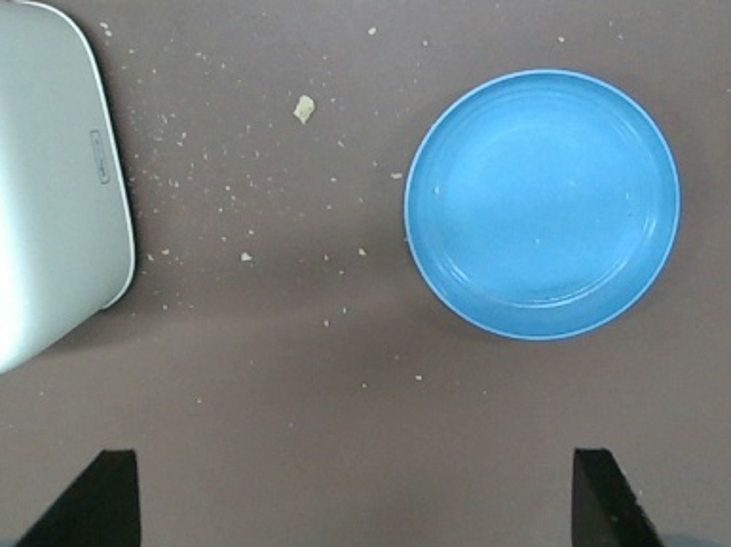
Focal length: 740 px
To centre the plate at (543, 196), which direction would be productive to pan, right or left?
right

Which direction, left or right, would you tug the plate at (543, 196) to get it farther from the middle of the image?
right

